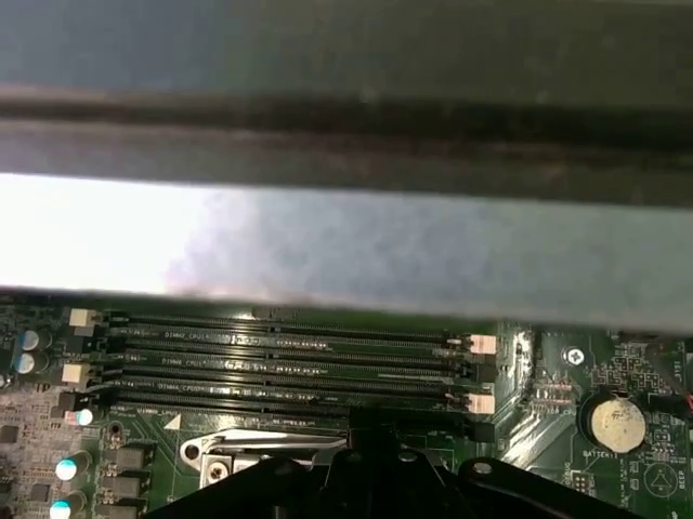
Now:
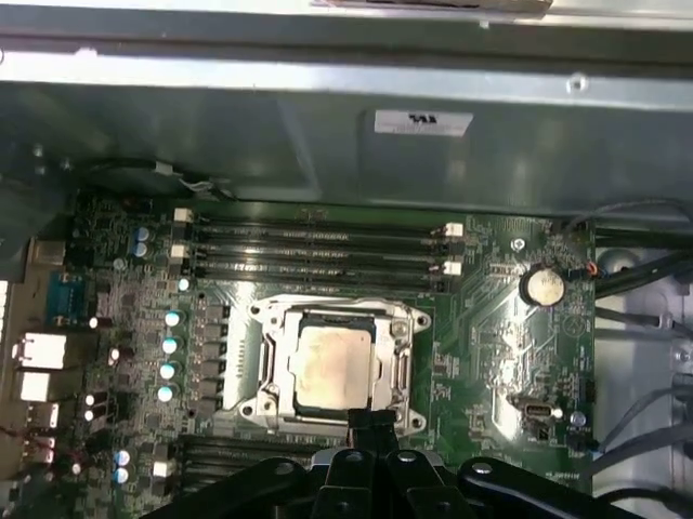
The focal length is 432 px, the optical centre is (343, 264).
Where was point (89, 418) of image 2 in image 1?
out of view
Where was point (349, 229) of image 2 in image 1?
[329, 334]
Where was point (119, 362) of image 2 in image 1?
out of view
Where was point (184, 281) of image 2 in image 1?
[86, 412]
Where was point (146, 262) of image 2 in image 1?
[38, 378]
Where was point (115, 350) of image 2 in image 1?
out of view
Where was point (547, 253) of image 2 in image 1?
[616, 369]
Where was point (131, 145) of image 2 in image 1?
out of view
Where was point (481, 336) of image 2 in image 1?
hidden
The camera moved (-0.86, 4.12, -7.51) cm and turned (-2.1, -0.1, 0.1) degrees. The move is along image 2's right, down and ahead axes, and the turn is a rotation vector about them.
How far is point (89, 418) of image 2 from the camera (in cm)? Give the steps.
Match in image 1: out of view, so can't triangulate
Estimated depth ≈ 22.9 cm
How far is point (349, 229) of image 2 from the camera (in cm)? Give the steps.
Match in image 1: (329, 334)
Lens distortion: small
Corrected for the turn = (329, 334) rotated by (2.1, 0.1, -0.1) degrees = (330, 318)
Disparity in y = 318 - 229 = 89 px
Pixels from centre = 318 - 264 = 54 px
Depth = (focal length * move down - pixels from centre * move ahead) / disparity = (432 * 4.12 - 54 * (-7.51)) / 89 = (1779.84 - (-405.54)) / 89 = 2185.38 / 89 = 24.6 cm
